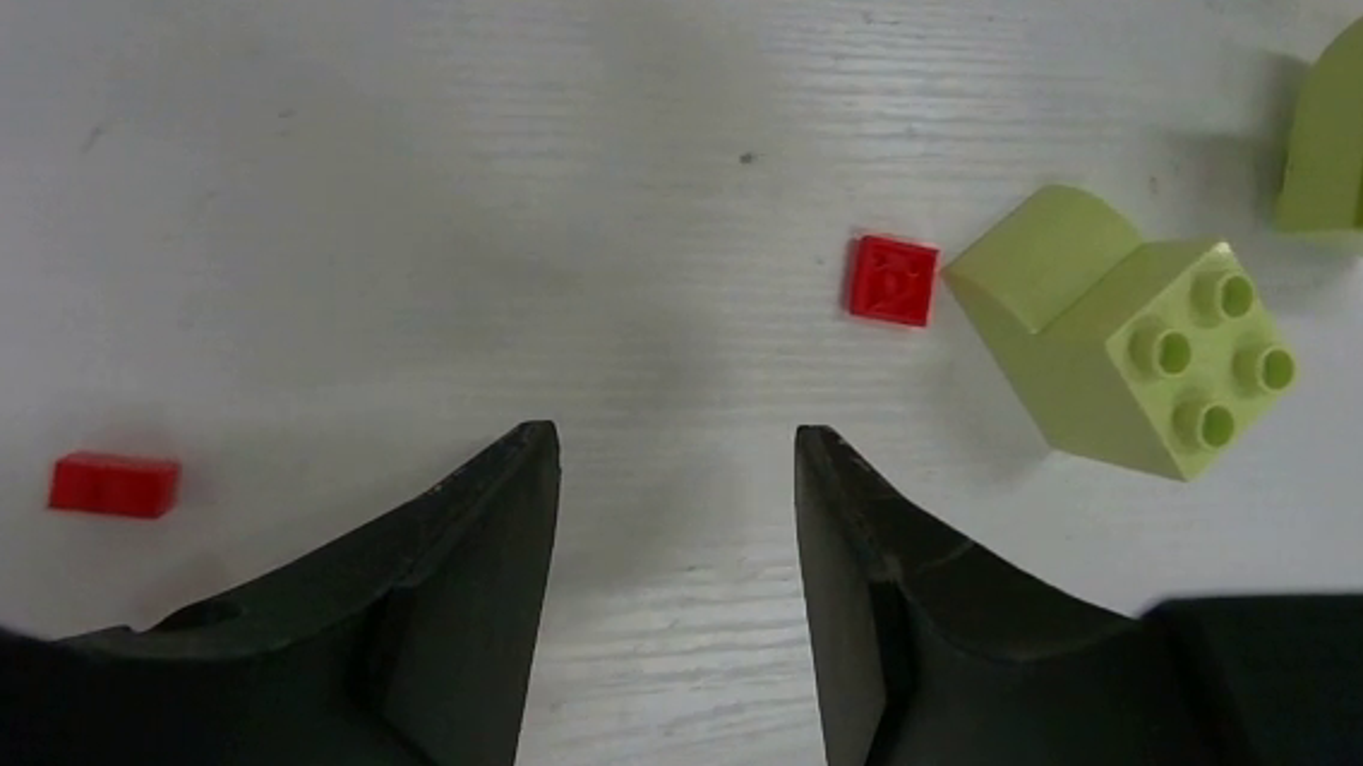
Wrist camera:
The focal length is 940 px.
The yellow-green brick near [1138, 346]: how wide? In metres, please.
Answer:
~0.048 metres
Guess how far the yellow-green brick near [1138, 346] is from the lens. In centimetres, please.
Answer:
~15.8 centimetres
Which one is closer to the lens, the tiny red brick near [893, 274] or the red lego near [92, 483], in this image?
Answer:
The red lego
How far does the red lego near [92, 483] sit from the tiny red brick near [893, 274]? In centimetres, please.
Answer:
~14.3 centimetres
